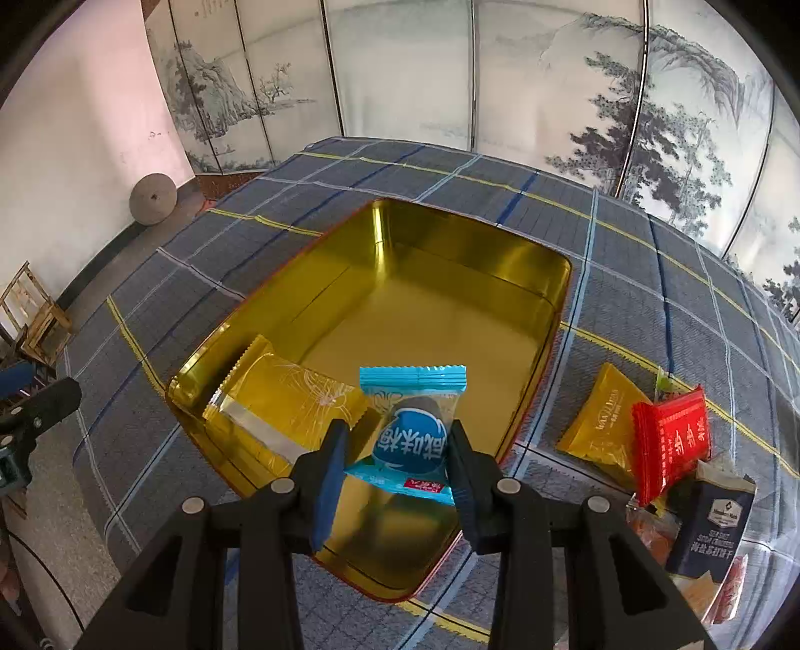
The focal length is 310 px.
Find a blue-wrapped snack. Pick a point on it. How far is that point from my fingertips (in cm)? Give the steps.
Where the fingertips would meet: pixel (396, 430), depth ≈ 12.9 cm
Blue-wrapped snack: pixel (415, 400), depth ≈ 11.5 cm
Forward = object depth - fingertip depth = 11.5 - 12.9 = -1.4 cm
Right of the fingertips ≈ 0.7 cm
Down from the fingertips ≈ -1.6 cm
Straight-line distance = √(forward² + right² + down²) = √((-1.4)² + 0.7² + (-1.6)²) = 2.2 cm
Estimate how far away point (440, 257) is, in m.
0.265
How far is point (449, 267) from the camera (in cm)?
25.9
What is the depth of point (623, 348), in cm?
20.0
